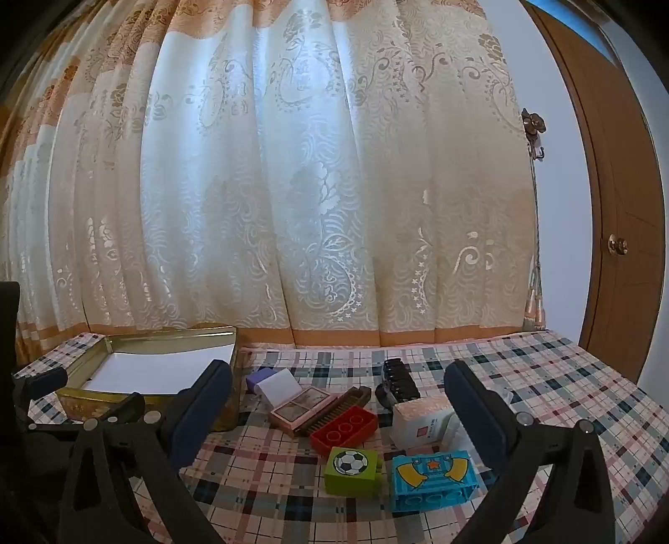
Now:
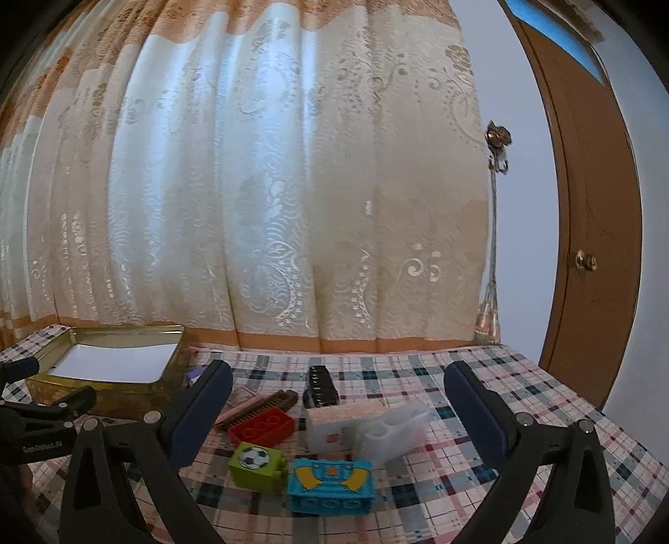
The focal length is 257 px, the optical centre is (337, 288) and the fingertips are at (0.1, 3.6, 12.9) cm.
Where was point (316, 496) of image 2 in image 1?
[422, 493]
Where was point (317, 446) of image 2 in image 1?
[409, 441]
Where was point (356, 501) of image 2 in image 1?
[459, 491]
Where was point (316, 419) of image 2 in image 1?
[408, 414]
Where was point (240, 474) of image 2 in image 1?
[336, 481]
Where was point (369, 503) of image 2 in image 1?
[471, 491]
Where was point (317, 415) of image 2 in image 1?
[407, 410]
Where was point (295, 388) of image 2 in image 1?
[366, 384]
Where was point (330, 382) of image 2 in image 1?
[408, 375]
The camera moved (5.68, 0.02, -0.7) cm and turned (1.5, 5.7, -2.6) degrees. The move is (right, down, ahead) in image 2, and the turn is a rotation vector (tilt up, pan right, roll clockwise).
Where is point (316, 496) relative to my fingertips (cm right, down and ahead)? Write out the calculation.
Match in image 1: (422, 493)
Lens distortion: too large to triangulate
Estimated depth ≈ 13.9 cm
Right of the camera ≈ -1.5 cm
Down from the camera ≈ 14.9 cm
Offset = (right, down, depth) - fingertips = (-1.5, 14.9, 13.9) - (0.1, 3.6, 12.9) = (-1.6, 11.3, 1.0) cm
Is that point where the fingertips would close? no
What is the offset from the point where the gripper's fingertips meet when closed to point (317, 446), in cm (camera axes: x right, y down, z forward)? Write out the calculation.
Match in image 1: (409, 441)
Lens distortion: too large to triangulate
Estimated depth ≈ 21.0 cm
Right of the camera ≈ -1.9 cm
Down from the camera ≈ 15.0 cm
Offset = (right, down, depth) - fingertips = (-1.9, 15.0, 21.0) - (0.1, 3.6, 12.9) = (-2.0, 11.4, 8.1) cm
Is that point where the fingertips would close? no
